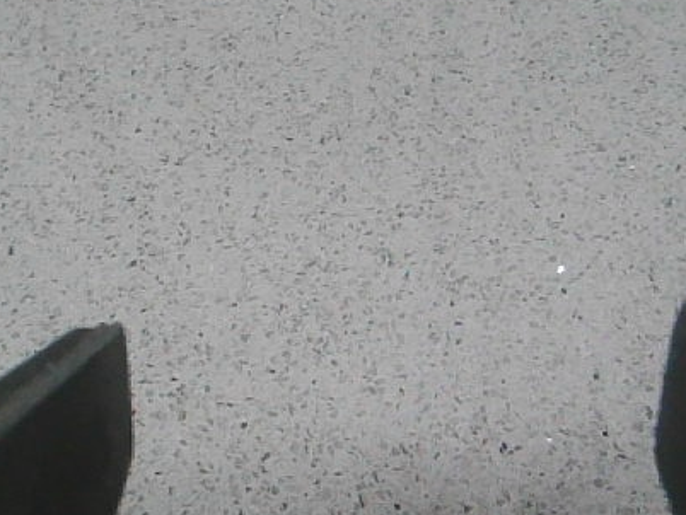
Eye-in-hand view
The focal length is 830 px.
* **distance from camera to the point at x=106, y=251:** 0.329 metres
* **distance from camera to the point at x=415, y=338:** 0.299 metres
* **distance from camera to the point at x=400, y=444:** 0.281 metres
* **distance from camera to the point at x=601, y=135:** 0.336 metres
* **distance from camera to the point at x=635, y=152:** 0.330 metres
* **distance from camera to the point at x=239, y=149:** 0.348 metres
